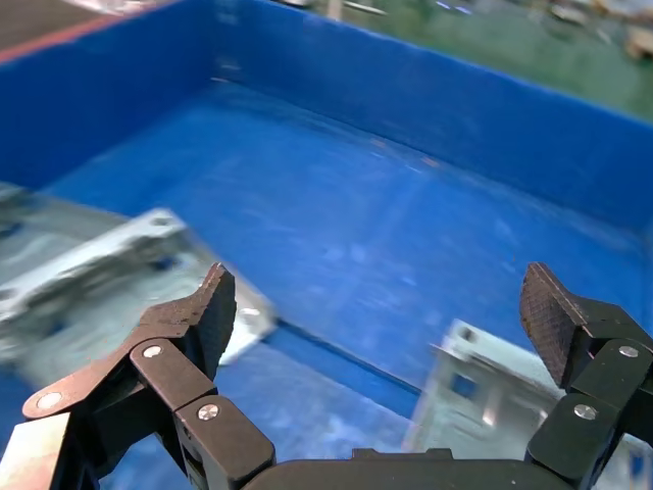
distance camera the blue floor at pixel (401, 214)
Use centimeters. Number only.
Answer:
37.4
Distance of the point at (415, 332) from the lens (centimeters)? Number only.
Answer:
28.8
How far is the point at (182, 373) from where the picture was taken (centimeters)? Number only.
Answer:
9.2
So which is further, the point at (322, 443) or the point at (375, 155)?
Answer:
point at (375, 155)
50 centimeters — is the point at (387, 198) closer than that to the camera? True or false?
Answer:
true
what depth is the point at (312, 185) at
Use centimeters. Number only.
Answer:
39.4
Estimate how far from the lens the point at (355, 87) is. Use centimeters. Number only.
Answer:
45.0
